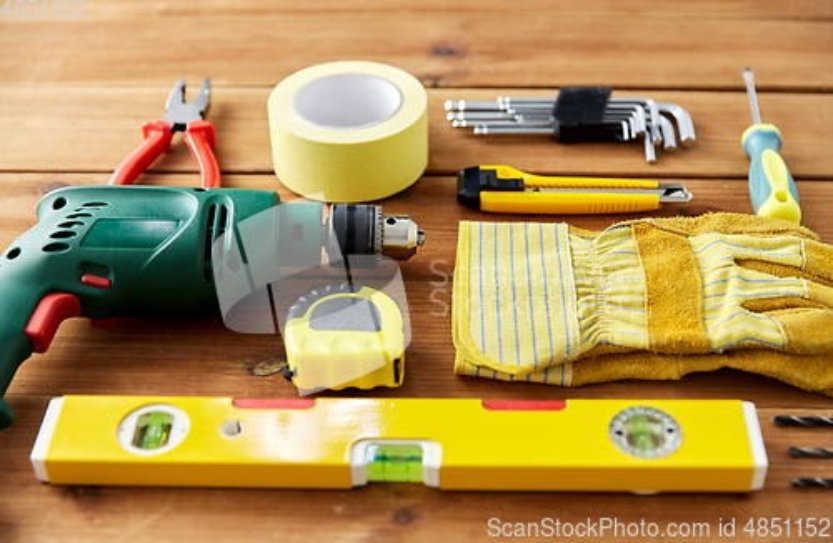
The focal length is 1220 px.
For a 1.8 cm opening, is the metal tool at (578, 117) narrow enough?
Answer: No
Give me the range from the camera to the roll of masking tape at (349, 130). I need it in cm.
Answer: 83.3 cm.
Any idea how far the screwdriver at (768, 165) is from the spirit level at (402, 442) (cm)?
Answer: Just about 35.4 cm.
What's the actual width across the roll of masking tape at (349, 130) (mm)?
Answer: 109 mm, roughly.
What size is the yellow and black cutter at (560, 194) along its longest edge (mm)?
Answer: 165 mm, roughly.
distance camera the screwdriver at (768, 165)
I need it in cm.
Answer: Somewhere near 86.8 cm.
